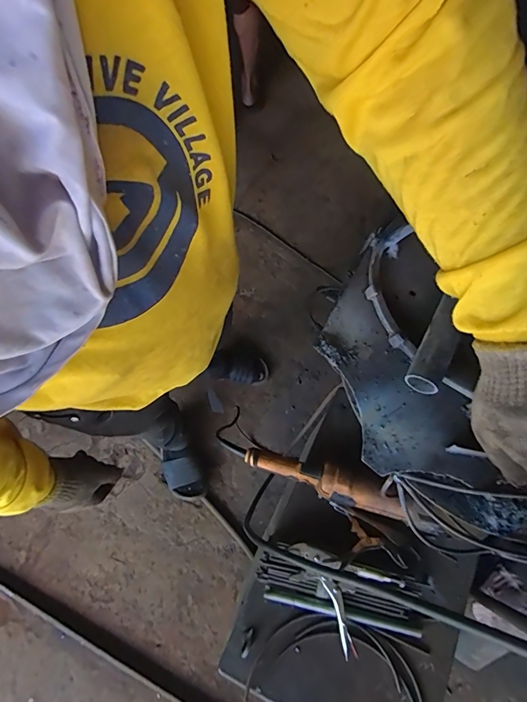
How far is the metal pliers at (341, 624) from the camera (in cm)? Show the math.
Edges: (322, 578), (348, 660)
Real size parallel to the image plane ≈ 13.0 cm
Apparent size = √((348 − 322)² + (660 − 578)²) = 86 px
Focal length ≈ 400 px
Distance = focal length × real size ÷ apparent size = 400 × 13.0 ÷ 86 = 60.5 cm
